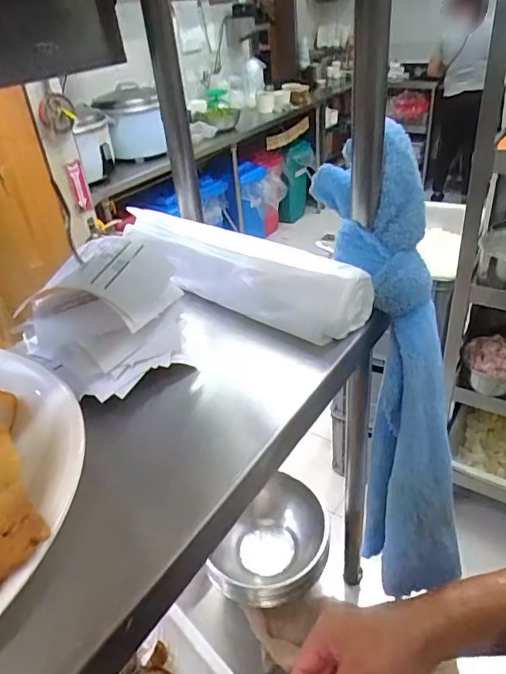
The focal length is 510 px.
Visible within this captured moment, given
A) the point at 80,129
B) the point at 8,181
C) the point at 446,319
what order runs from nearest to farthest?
the point at 446,319 → the point at 8,181 → the point at 80,129

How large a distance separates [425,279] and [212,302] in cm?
18.2

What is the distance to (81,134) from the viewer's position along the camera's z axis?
2517 millimetres

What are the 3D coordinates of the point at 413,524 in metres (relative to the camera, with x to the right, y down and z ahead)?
(0.166, 0.193, 0.522)

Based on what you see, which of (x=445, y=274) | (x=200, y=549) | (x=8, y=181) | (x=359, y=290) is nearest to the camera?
(x=200, y=549)

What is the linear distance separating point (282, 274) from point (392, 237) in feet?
0.312

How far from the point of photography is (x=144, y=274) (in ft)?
1.192

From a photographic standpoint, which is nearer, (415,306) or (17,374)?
(17,374)

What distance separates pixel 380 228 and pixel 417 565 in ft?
1.208

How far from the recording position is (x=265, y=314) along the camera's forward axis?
412 mm

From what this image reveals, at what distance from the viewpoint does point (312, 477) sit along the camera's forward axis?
0.916m

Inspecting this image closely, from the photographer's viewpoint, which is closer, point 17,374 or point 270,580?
point 17,374

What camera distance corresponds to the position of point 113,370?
341 mm

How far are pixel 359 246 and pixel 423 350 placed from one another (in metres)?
0.101

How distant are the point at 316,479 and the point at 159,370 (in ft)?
2.065

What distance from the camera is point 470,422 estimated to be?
1750 mm

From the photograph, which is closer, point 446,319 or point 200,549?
point 200,549

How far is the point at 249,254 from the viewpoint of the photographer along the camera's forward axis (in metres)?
0.421

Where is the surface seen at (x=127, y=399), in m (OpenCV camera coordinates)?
(-0.086, 0.043, 0.349)

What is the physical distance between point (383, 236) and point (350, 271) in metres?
0.054

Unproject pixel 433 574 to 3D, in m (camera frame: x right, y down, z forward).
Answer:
(0.198, 0.260, 0.555)

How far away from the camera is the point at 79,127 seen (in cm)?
249.7

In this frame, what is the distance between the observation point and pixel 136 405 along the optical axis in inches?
13.94
